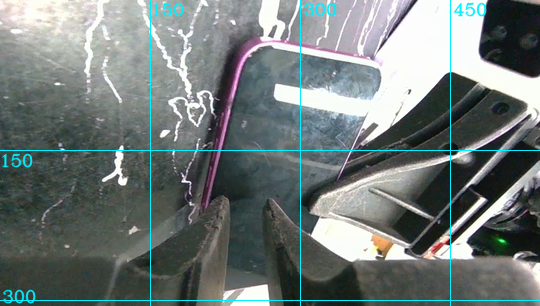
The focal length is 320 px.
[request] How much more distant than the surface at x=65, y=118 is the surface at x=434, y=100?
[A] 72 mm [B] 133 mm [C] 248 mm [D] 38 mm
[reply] B
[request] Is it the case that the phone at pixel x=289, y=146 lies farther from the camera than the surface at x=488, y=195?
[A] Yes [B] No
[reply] B
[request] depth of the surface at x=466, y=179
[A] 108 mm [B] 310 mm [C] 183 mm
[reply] C
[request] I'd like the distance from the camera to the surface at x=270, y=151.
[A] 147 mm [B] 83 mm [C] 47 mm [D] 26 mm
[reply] A
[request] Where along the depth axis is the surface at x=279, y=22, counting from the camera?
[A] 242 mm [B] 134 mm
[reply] B
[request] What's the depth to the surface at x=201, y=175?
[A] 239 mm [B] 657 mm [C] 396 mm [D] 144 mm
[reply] D
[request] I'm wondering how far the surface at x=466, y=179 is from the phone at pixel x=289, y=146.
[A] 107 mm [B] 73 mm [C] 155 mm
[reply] A
